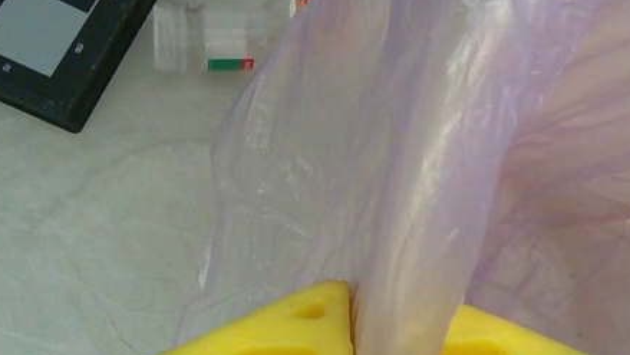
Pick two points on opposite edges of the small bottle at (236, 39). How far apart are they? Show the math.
Actual span ≈ 3.6 cm
Edge pixels: (233, 9), (239, 69)
Span in the image = √((239 - 233)² + (69 - 9)²) = 60 px
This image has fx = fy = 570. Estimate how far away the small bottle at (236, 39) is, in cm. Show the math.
Depth = focal length · actual span / span in the image = 570 · 3.6 / 60 = 34.2 cm
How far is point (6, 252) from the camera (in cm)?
30.9
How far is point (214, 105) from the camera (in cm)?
36.4
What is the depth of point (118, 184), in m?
0.34
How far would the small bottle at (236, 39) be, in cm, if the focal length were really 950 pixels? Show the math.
Depth = focal length · actual span / span in the image = 950 · 3.6 / 60 = 57.0 cm
